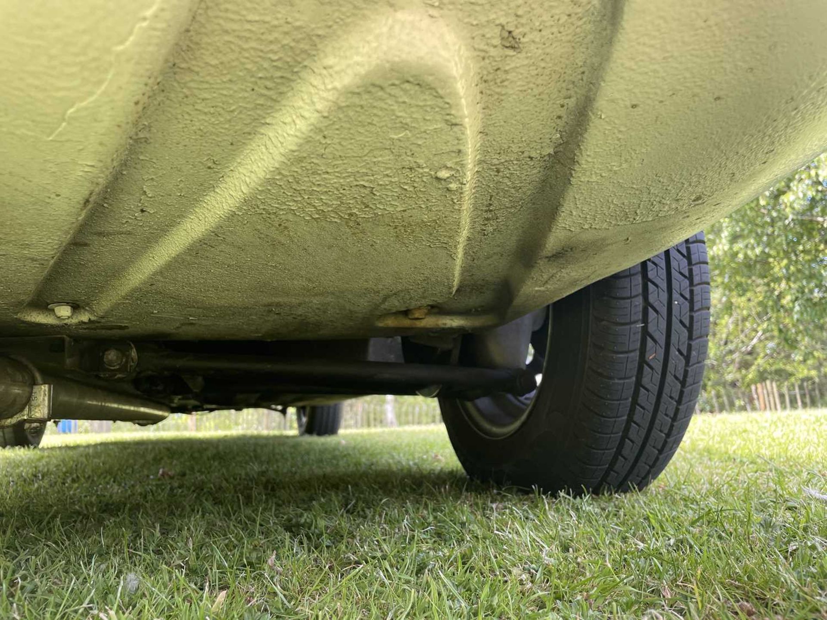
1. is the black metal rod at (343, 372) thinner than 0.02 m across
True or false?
False.
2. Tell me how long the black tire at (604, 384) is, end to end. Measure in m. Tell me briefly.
The maximum extent of the black tire at (604, 384) is roughly 0.50 m.
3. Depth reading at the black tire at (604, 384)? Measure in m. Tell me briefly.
The estimated depth of the black tire at (604, 384) from the camera is 1.45 m.
